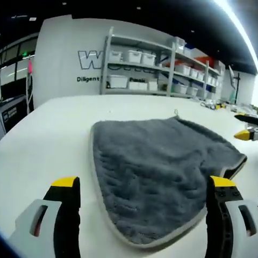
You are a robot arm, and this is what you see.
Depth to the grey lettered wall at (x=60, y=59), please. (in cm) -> Depth: 185.8 cm.
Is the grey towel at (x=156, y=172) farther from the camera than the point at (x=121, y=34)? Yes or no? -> No
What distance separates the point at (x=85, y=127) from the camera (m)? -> Close to 0.346 m.
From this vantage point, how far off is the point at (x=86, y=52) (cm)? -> 206.2 cm, roughly.
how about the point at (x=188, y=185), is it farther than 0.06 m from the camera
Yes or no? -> Yes
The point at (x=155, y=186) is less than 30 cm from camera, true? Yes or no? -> Yes
